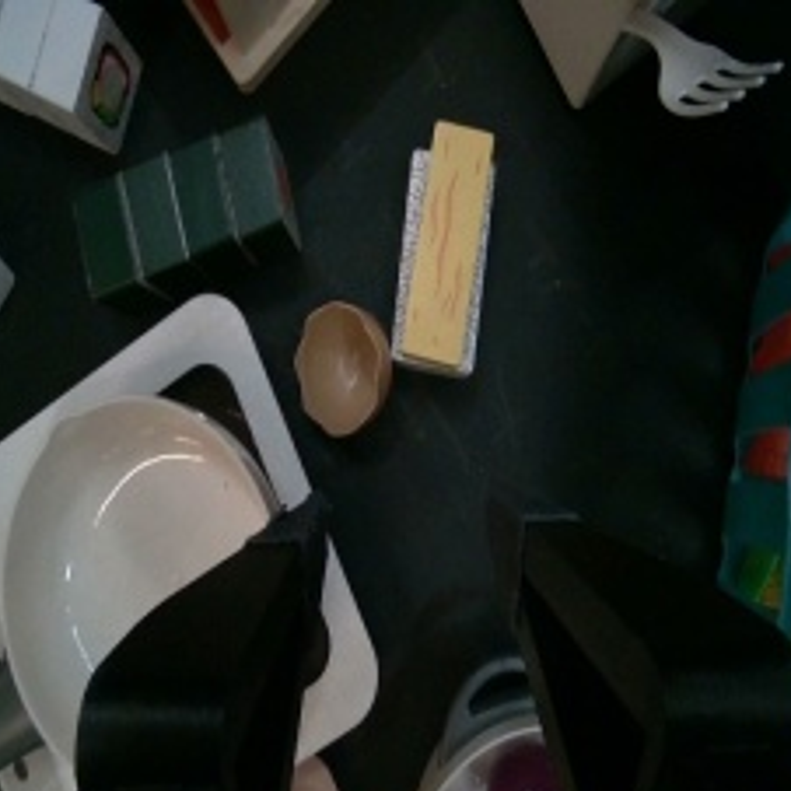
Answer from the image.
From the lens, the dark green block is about 23.3cm away.
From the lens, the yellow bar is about 23.2cm away.
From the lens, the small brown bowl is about 24.6cm away.
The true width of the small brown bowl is 4.4cm.
